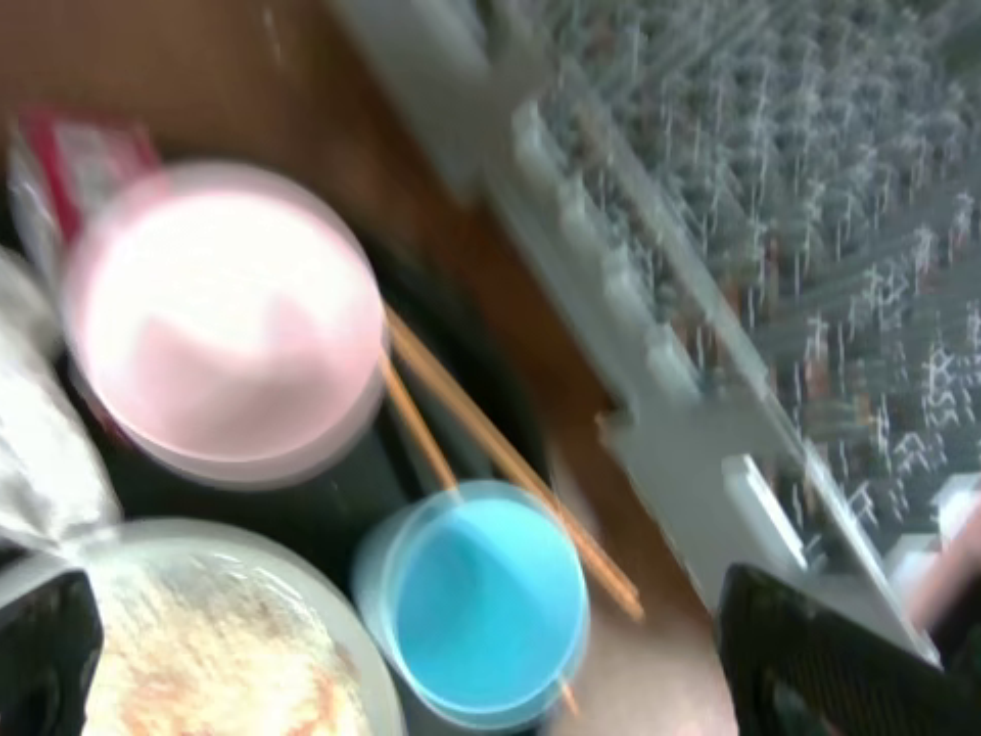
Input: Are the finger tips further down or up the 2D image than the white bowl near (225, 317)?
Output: In the 2D image, the finger tips appear further down.
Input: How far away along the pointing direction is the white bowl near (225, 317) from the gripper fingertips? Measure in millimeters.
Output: Something like 213 millimeters.
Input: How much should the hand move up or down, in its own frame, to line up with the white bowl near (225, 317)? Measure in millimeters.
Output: The up/down move of the end effector in its own frame that lines it up with the white bowl near (225, 317) is 40 millimeters down.
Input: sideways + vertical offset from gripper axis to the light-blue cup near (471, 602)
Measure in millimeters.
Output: Shift 24 millimeters to the right and 130 millimeters down.
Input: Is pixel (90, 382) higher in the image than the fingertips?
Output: Yes.
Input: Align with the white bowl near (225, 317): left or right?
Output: The white bowl near (225, 317)? left.
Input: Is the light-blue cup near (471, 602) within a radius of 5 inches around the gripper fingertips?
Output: No.
